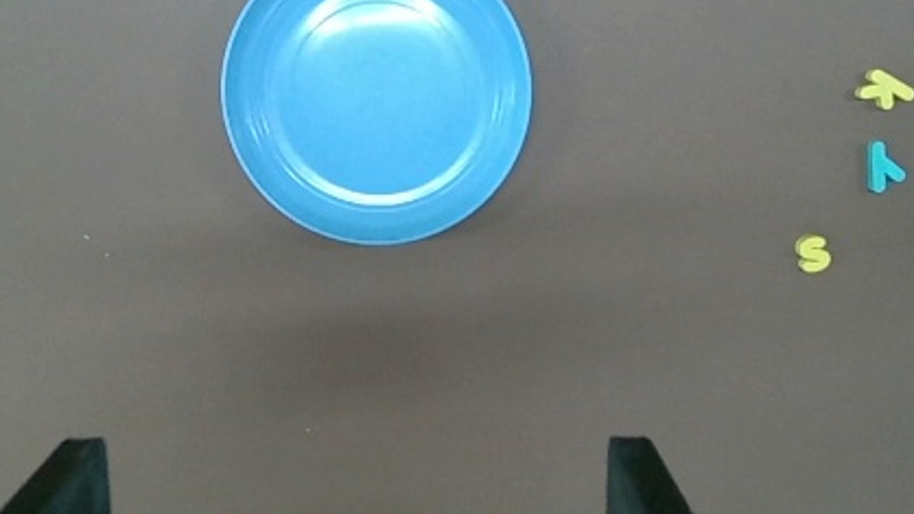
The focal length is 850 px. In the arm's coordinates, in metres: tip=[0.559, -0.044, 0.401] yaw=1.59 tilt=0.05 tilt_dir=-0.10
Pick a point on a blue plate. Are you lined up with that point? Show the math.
Blue plate: pixel (375, 71)
Spot straight below the gripper: (402, 146)
Error right in the picture: about -0.016 m
Error up in the picture: about 0.050 m
Picture right, in the arm's axes = (cos(yaw), sin(yaw)) = (cos(1.59), sin(1.59)) = (-0.019, 1.000)
Picture up, in the arm's axes = (-sin(yaw), cos(yaw)) = (-1.000, -0.019)
Move = error right * picture right + error up * picture up = -0.016 * (-0.019, 1.000) + 0.050 * (-1.000, -0.019) = (-0.050, -0.017) m
New position = tip + move = (0.559, -0.044) + (-0.050, -0.017) = (0.509, -0.061) m
Length of the move = sqrt((-0.050)^2 + (-0.017)^2) = 0.053 m
Lined up (within 0.02 m)? 0.053 >= 0.02, so no
